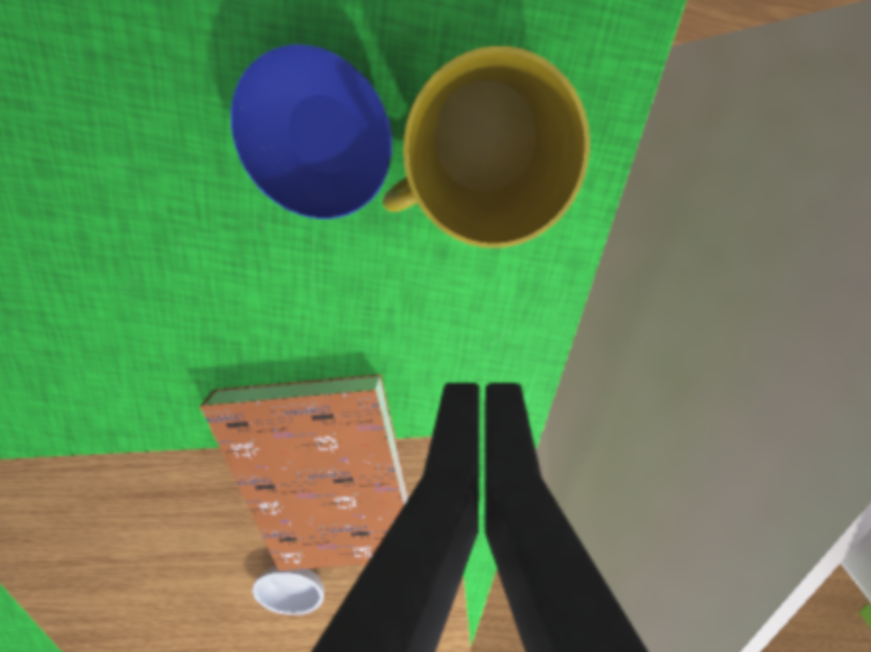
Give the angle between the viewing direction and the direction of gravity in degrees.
27 deg.
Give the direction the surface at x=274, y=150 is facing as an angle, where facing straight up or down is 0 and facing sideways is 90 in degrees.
39 deg.
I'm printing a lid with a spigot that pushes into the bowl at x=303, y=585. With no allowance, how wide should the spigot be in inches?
3.0 inches.
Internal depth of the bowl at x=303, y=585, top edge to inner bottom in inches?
0.7 inches.
